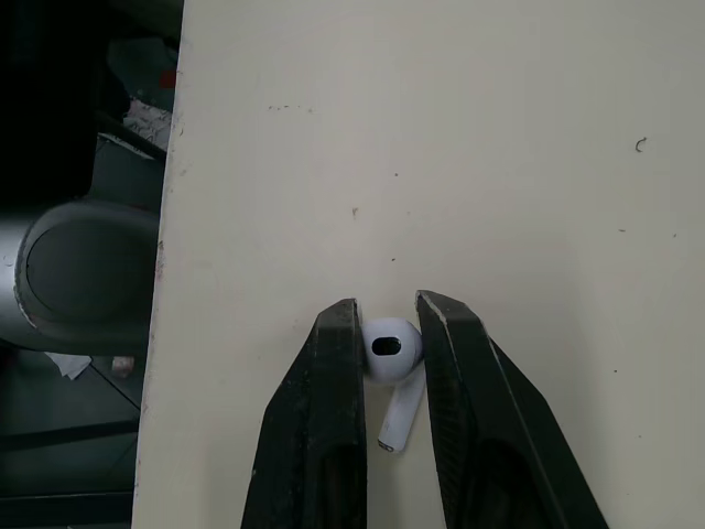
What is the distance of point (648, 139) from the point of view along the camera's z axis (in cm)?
11.3

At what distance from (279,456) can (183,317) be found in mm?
62

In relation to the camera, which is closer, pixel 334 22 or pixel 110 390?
pixel 334 22

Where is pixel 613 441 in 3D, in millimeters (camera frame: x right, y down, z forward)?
(60, 41, 99)

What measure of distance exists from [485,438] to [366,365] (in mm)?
37

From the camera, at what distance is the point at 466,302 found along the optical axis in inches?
4.20

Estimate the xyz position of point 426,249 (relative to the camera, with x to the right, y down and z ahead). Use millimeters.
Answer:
(19, -4, 110)

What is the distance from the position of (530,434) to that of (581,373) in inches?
2.00

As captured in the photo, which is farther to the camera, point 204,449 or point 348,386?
point 204,449

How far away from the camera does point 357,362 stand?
0.073 metres

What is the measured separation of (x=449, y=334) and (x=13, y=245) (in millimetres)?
242

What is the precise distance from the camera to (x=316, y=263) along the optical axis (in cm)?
11.1

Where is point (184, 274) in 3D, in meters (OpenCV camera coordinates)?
(-0.045, 0.002, 0.113)

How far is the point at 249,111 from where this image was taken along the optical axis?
12.2 centimetres

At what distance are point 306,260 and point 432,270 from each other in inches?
1.27

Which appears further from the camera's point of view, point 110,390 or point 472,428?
point 110,390

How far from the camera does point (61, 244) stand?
23.0 cm

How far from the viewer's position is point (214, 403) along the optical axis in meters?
0.106

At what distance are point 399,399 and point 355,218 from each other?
0.153ft

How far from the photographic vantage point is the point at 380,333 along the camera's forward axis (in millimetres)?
93

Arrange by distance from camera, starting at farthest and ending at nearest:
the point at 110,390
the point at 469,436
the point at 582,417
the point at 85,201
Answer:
the point at 110,390 > the point at 85,201 > the point at 582,417 > the point at 469,436

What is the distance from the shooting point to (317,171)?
0.384 feet

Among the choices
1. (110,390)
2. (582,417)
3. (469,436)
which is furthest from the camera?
(110,390)
